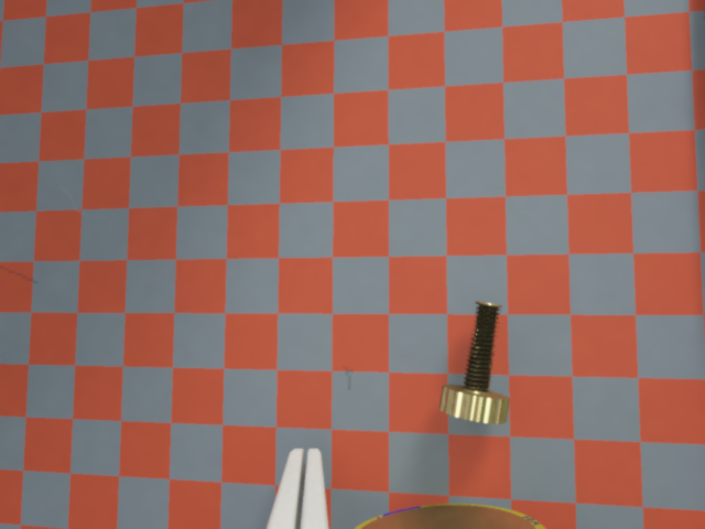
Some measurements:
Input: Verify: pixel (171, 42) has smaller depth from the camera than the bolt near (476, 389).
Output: No.
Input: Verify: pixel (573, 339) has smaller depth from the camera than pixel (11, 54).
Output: Yes.
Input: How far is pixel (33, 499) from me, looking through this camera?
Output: Pixel (33, 499) sits 124 millimeters from the camera.
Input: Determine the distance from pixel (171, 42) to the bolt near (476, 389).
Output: Between pixel (171, 42) and the bolt near (476, 389), the distance is 97 millimeters.
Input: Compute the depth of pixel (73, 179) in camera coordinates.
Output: The distance from the camera to pixel (73, 179) comes out to 128 millimeters.
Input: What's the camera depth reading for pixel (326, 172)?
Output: Pixel (326, 172) sits 118 millimeters from the camera.
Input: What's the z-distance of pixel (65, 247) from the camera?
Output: Pixel (65, 247) sits 127 millimeters from the camera.
